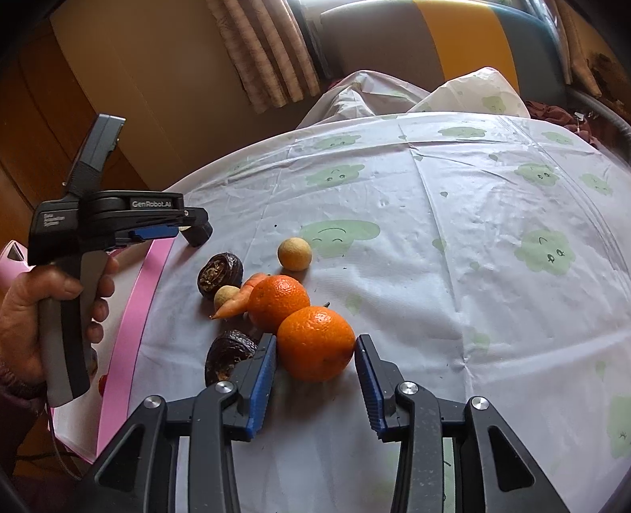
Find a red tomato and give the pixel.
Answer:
(101, 383)

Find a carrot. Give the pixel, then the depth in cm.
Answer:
[235, 303], 15.0 cm

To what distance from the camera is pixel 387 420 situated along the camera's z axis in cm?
6.2

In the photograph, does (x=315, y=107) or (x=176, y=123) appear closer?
(x=315, y=107)

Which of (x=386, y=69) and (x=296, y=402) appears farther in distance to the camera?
(x=386, y=69)

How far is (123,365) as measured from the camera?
6.23 inches

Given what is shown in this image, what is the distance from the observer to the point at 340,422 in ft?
0.349

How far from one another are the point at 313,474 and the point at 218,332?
0.125 metres

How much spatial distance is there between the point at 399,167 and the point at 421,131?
104mm

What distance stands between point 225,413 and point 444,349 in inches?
4.44

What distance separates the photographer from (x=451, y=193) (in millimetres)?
194

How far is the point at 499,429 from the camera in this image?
4.5 cm

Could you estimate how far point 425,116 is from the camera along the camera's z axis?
32.0cm

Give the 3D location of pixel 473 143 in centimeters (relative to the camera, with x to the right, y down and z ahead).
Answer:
(19.6, -14.6, 23.9)

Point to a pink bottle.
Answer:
(12, 257)

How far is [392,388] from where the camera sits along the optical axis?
7.3cm

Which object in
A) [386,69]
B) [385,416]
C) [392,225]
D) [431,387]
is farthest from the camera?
[386,69]

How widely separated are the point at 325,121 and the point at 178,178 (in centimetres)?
134.0

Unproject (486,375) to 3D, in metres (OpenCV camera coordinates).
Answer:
(0.091, 0.061, 0.095)

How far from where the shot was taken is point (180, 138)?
1.193 metres
